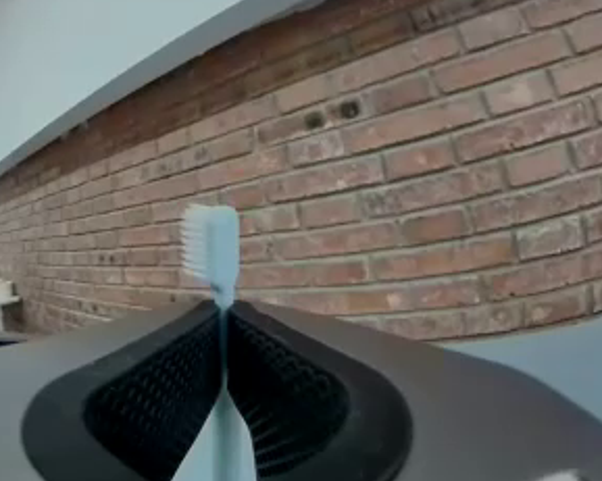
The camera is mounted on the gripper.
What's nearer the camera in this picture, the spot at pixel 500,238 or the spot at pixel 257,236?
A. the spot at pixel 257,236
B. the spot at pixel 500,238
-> B
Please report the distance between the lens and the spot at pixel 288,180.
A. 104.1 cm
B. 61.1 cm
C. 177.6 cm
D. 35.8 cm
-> B
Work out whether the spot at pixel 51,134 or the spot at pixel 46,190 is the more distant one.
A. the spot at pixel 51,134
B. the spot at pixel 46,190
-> B
